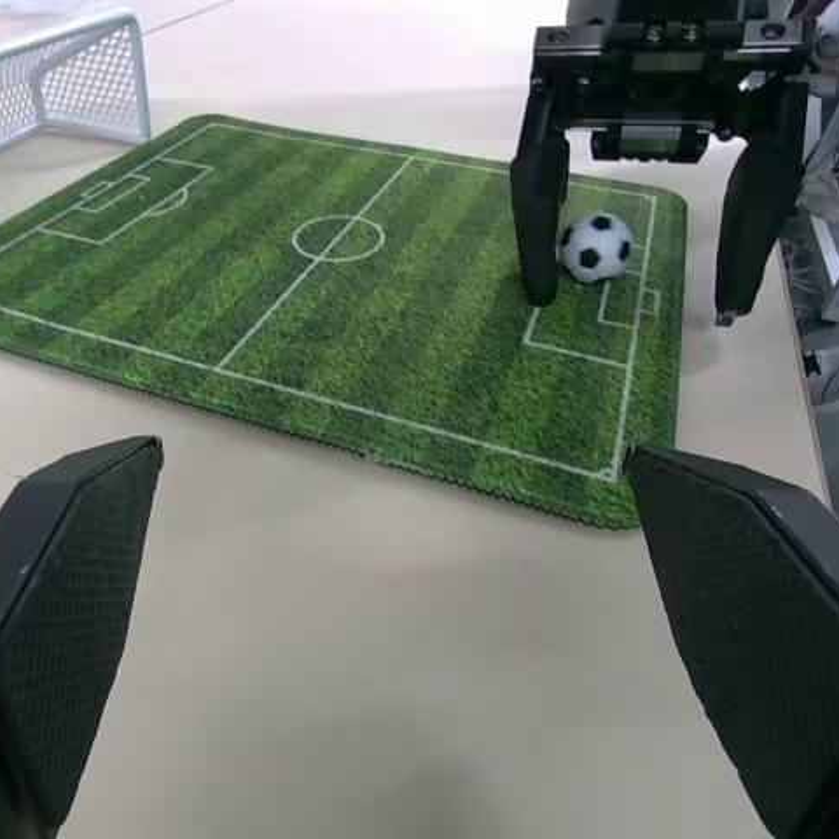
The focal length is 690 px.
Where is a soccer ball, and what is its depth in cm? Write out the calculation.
Pixel: (595, 245)
Edges: (591, 216), (602, 280)
Apparent size = √((602 − 591)² + (280 − 216)²) = 65 px
Real size ≈ 2.1 cm
Depth = focal length × real size / apparent size = 690 × 2.1 / 65 = 22.3 cm
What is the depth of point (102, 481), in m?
0.08
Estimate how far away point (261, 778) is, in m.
0.11
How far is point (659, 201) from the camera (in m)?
0.28
